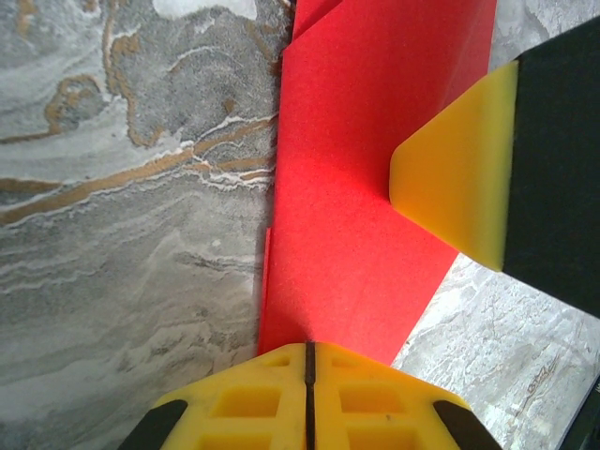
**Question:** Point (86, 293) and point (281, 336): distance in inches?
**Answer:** 1.8

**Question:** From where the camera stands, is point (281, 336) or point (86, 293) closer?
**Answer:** point (86, 293)

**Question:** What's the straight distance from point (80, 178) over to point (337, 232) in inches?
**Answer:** 2.4

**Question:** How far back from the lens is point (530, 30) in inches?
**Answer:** 6.3

